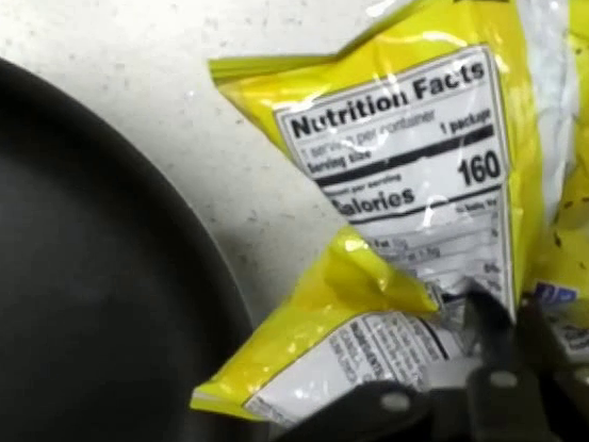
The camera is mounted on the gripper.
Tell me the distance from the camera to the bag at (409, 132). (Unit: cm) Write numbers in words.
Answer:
Fifteen centimetres.
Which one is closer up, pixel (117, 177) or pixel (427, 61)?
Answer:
Pixel (427, 61).
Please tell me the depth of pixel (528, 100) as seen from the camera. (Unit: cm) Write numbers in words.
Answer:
Fifteen centimetres.
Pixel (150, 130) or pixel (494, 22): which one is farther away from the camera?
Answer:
Pixel (150, 130).
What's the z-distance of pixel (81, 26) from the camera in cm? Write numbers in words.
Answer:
Thirty-two centimetres.
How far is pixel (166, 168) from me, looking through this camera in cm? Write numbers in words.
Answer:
Thirty-two centimetres.
